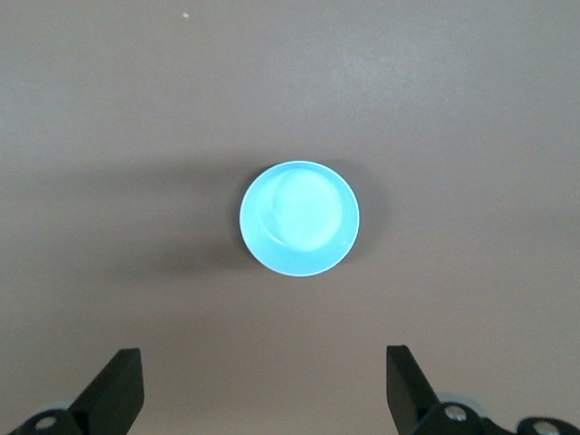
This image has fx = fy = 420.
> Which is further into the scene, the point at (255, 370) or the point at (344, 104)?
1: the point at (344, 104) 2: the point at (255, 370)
2
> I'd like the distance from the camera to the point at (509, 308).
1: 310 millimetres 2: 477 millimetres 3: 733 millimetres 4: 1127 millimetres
2
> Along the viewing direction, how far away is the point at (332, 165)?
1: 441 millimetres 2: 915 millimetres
1
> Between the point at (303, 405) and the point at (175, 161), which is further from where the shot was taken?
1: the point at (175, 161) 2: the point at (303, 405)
2
